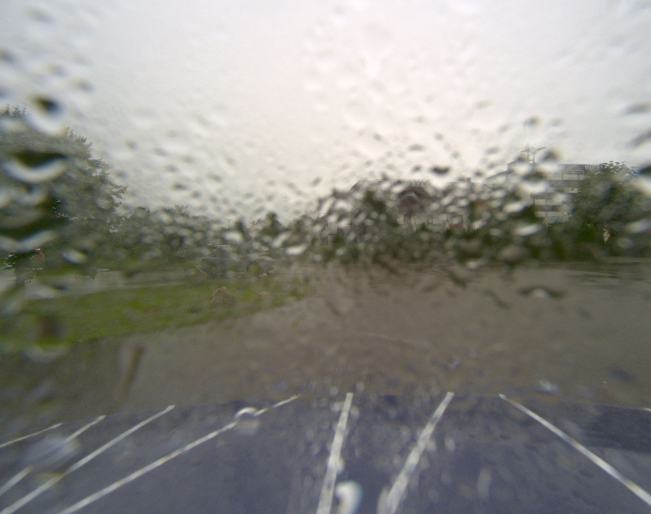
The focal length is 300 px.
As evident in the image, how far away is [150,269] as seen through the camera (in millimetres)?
28922

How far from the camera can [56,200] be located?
339 inches

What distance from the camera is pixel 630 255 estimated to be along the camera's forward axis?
934 inches

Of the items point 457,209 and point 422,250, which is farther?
point 457,209

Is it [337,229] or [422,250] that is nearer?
[422,250]

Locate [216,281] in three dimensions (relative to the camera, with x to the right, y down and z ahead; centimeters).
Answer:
(-584, 133, 1710)

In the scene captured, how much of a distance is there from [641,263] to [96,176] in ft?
119

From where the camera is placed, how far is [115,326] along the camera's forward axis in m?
6.71

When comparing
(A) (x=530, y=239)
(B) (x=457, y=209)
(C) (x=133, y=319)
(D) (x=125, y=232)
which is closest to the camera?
(C) (x=133, y=319)

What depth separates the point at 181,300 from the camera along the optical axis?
11.3 meters

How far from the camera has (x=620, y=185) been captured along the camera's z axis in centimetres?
2307

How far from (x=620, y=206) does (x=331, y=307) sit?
1226 inches

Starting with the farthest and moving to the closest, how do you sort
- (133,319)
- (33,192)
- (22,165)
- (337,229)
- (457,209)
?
(457,209) → (337,229) → (33,192) → (22,165) → (133,319)

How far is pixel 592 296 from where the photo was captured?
820cm

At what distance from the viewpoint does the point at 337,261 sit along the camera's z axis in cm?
2730

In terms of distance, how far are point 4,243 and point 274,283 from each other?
826 cm

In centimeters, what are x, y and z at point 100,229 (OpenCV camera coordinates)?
(-656, -85, 942)

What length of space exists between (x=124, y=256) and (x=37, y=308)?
159 inches

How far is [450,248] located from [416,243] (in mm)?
2824

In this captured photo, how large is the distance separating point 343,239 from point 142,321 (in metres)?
32.3

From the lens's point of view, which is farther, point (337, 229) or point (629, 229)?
point (337, 229)

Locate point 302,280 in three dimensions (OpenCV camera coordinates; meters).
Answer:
(-1.06, 1.18, 15.59)

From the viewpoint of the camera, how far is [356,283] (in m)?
13.1
